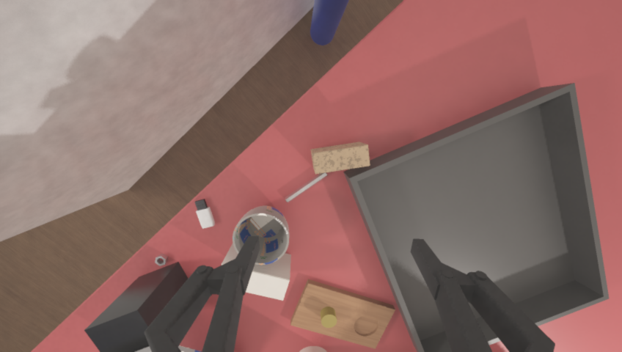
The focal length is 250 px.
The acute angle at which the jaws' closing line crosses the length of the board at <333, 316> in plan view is 21°.
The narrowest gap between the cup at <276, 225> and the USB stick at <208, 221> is 40 mm.
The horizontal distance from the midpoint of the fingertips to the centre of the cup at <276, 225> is 88 mm.
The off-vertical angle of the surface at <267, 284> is 90°.
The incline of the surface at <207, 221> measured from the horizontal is 2°.
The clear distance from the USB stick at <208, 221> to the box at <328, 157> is 143 mm.
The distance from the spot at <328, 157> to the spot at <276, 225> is 121 mm.
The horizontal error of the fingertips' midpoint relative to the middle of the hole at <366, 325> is 235 mm.
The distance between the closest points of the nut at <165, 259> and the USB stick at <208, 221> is 66 mm.
